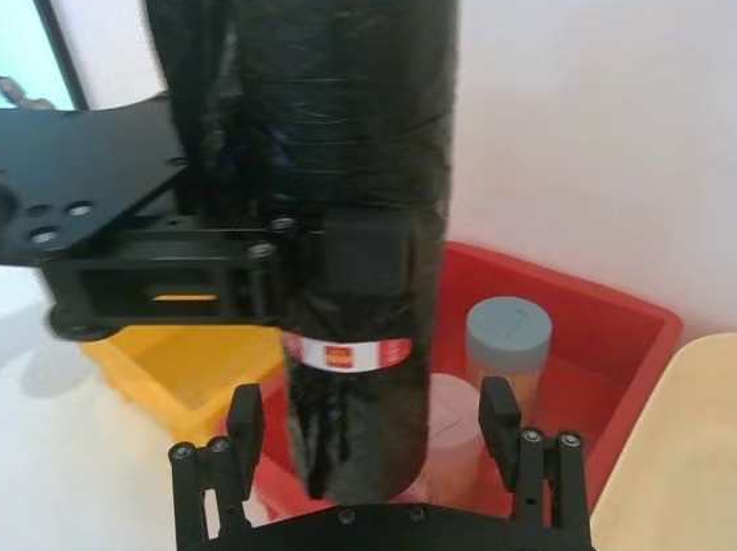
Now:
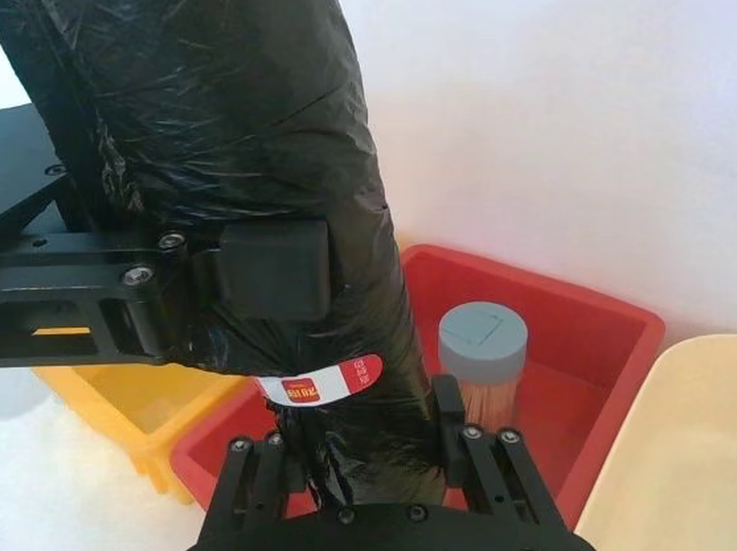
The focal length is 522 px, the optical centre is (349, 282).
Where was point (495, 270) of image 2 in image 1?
[519, 267]
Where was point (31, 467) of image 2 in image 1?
[75, 440]
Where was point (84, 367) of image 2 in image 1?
[122, 350]
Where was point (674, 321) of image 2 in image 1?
[691, 319]
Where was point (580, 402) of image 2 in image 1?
[598, 395]
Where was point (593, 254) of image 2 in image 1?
[615, 254]
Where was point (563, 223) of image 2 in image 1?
[586, 224]
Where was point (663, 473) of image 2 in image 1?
[677, 464]
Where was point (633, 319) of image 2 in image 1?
[652, 316]
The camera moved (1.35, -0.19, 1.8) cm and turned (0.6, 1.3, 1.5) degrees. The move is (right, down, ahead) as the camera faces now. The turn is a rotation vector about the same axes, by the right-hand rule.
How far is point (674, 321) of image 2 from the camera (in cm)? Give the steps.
In image 1: (691, 319)
Lens distortion: small
Without the rotation = (691, 319) rotated by (-0.6, -1.3, -1.5) degrees = (675, 315)
Disparity in y = 315 - 321 = -6 px, too small to triangulate
Estimated depth ≈ 32.9 cm
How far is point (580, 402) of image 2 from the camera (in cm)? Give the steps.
In image 1: (598, 395)
Lens distortion: small
Without the rotation = (598, 395) rotated by (-0.6, -1.3, -1.5) degrees = (587, 393)
Disparity in y = 393 - 402 = -9 px, too small to triangulate
Estimated depth ≈ 34.5 cm
